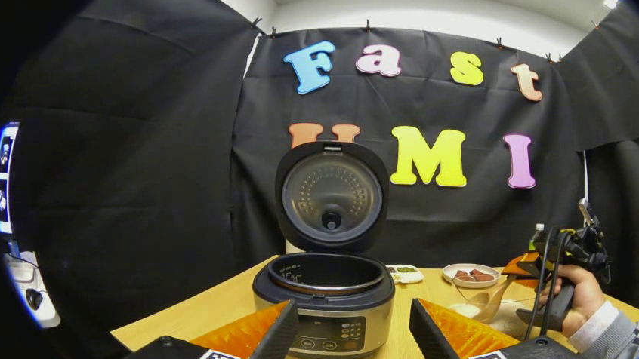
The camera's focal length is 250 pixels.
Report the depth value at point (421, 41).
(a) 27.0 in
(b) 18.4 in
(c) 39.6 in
(c) 39.6 in

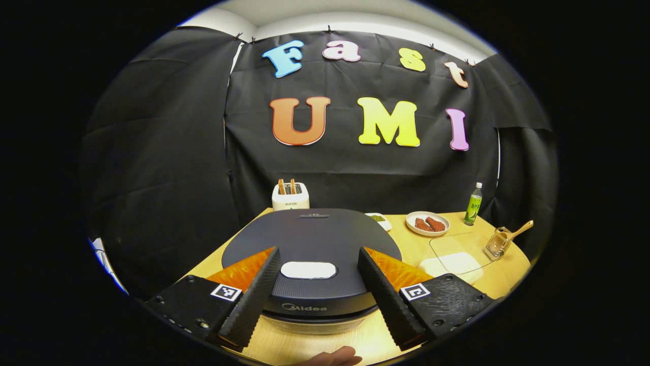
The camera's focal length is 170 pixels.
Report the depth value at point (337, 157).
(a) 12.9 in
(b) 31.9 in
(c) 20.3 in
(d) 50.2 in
(b) 31.9 in

